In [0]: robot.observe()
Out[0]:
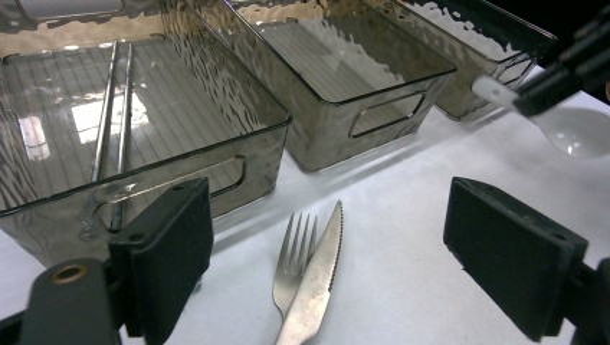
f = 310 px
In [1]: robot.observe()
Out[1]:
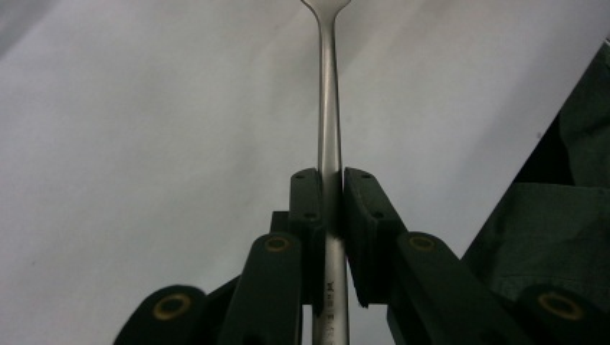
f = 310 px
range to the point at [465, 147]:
16 centimeters
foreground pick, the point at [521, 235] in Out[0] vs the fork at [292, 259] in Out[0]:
the point at [521, 235] in Out[0]
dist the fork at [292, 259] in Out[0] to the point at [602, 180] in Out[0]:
36 centimeters
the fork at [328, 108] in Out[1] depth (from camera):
9 centimeters
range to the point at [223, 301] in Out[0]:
19 centimeters
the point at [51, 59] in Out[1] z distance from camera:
13 centimeters
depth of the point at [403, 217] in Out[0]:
26 centimeters
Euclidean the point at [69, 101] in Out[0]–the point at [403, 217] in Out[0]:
30 centimeters
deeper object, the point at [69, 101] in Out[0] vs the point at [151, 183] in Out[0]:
the point at [69, 101] in Out[0]
